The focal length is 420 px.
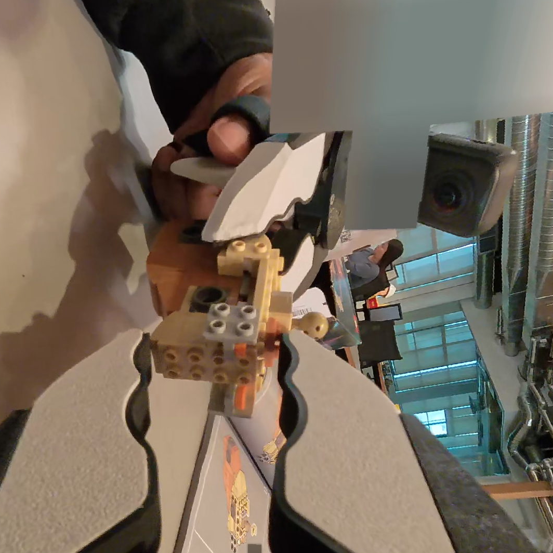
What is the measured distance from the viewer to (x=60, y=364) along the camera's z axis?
15.3 centimetres

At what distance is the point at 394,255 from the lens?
13.409 feet

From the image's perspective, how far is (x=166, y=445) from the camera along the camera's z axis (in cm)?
20.5

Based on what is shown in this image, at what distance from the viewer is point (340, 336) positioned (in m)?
0.548

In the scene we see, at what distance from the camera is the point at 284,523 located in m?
0.065

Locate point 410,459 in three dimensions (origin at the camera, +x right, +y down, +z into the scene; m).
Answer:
(0.026, 0.037, 0.081)

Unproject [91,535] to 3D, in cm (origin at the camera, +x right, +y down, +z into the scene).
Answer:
(-2.9, 4.1, 5.5)

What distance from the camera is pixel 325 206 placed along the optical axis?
0.249 meters

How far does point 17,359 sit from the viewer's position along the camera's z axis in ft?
0.441

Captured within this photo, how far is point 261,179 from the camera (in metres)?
0.177

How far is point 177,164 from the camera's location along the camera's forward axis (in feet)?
0.664

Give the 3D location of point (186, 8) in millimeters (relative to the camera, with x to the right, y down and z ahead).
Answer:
(-53, -142, 264)
